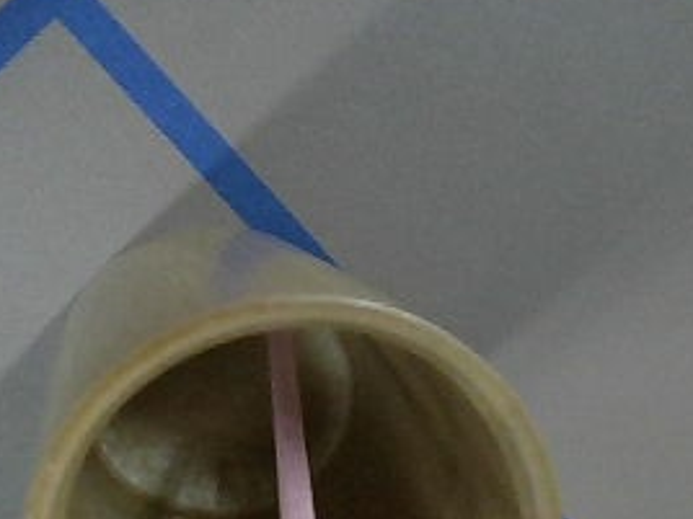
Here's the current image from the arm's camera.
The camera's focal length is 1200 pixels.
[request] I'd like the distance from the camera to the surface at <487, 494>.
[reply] 0.200 m
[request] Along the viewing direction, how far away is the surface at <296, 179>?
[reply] 0.300 m
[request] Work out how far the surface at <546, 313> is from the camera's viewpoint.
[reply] 0.318 m
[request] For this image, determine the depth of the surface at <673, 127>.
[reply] 0.319 m
